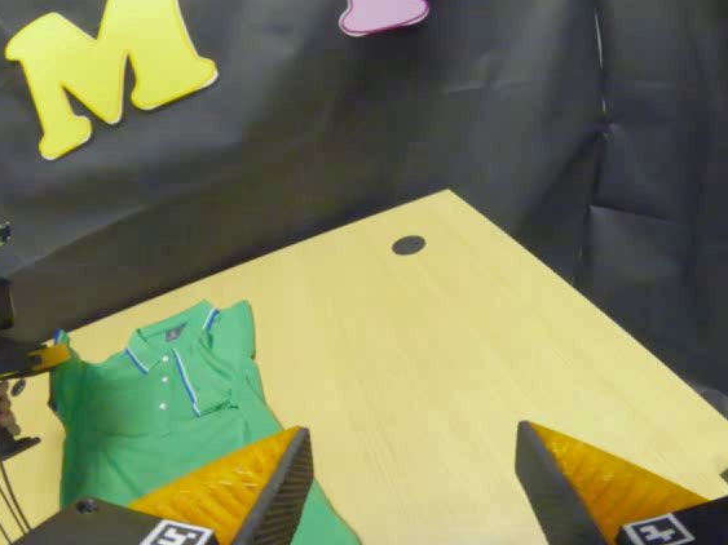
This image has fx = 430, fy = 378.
Q: What depth does the camera see the shirt at [162, 417] at? (Unit: cm)
A: 45
Q: What depth does the camera see point [506, 323] at? (Unit: cm)
A: 43
Q: What depth does the camera see point [375, 88] at? (Unit: cm)
A: 64
